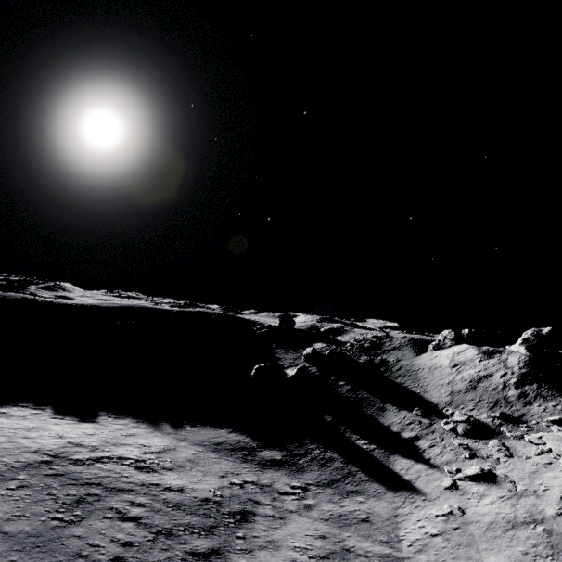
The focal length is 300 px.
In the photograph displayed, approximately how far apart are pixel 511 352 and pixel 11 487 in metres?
42.4

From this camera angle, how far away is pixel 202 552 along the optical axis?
12.4m

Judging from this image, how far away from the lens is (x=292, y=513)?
16.5 meters

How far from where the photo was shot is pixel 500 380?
29242 mm

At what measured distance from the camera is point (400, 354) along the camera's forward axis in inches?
1542

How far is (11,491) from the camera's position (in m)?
13.3

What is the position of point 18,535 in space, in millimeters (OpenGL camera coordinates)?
(-10006, -9742, -11213)

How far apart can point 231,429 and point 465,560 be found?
55.4ft

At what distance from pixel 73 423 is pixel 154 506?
456 inches

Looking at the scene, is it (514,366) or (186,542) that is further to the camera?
(514,366)

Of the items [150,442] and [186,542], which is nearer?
[186,542]

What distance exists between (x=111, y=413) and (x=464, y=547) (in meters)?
25.3

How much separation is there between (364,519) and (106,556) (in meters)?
12.9

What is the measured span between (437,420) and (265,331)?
31514mm

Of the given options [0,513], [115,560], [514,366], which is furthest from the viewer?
[514,366]

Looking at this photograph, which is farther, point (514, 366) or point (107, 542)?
point (514, 366)

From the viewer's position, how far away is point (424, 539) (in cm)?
1573

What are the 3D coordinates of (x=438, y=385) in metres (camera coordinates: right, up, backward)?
(16.09, -10.87, -30.91)

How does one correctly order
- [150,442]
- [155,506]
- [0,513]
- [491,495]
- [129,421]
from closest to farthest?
[0,513] < [155,506] < [491,495] < [150,442] < [129,421]

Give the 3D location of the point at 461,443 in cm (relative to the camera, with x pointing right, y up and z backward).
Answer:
(1352, -1235, -2273)

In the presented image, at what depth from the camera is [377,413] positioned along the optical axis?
1121 inches

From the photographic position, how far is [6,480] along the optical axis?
13.9 metres

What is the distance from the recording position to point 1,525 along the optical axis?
11.5 metres
